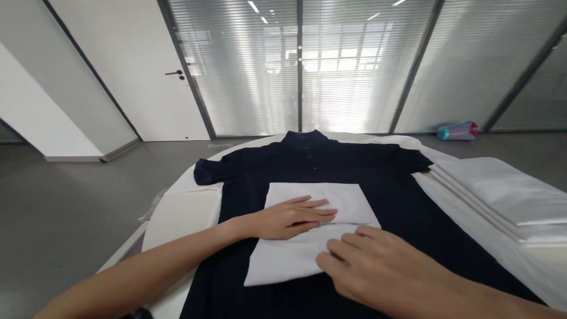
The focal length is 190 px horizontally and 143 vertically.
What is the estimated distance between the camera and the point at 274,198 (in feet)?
1.35

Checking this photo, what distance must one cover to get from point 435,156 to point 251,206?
0.56 metres

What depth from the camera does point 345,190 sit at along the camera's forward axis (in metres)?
0.42

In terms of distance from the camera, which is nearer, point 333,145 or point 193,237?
point 193,237

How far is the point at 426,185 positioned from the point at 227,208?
1.469 feet

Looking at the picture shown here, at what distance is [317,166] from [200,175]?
0.32 m

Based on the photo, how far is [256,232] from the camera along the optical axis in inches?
12.42

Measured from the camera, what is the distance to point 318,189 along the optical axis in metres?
0.43

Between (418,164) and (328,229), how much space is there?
1.232ft

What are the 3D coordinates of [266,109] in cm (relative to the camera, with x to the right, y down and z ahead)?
(-40.0, -158.0, 464.7)

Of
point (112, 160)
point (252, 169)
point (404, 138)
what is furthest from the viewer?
point (112, 160)

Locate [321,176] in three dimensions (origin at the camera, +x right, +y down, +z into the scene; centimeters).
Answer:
(9.6, 5.7, 48.7)

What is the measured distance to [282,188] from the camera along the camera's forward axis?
16.99 inches

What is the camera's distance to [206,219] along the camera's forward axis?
388mm

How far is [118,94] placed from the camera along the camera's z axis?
2.14m

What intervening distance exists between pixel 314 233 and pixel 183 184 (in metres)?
0.37

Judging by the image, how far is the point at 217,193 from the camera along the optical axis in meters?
0.46

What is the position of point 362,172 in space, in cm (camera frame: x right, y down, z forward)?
(20.4, 4.3, 49.6)

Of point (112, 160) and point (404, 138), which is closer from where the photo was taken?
point (404, 138)

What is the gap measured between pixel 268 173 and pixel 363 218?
0.852ft

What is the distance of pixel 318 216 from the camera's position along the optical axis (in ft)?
1.13

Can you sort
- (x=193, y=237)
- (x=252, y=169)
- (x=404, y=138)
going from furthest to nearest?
(x=404, y=138) > (x=252, y=169) > (x=193, y=237)
